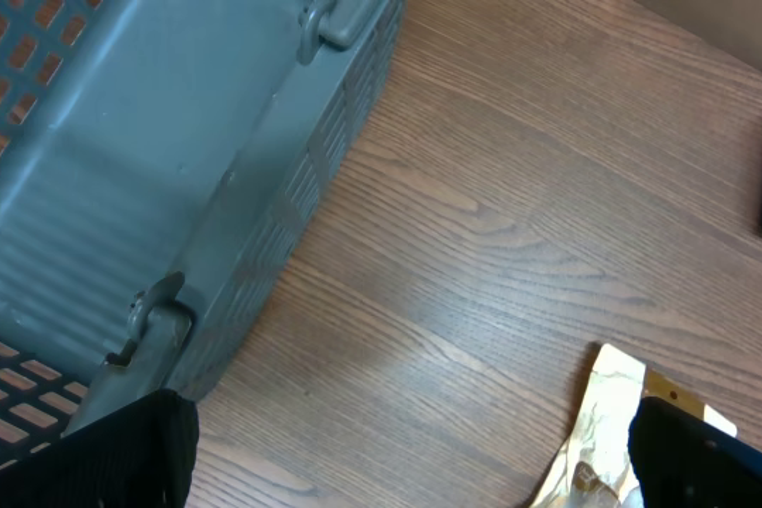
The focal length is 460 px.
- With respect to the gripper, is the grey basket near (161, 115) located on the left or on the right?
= left
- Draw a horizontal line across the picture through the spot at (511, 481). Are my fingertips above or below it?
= above
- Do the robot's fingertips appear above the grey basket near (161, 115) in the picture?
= no
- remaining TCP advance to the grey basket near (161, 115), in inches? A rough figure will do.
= 13
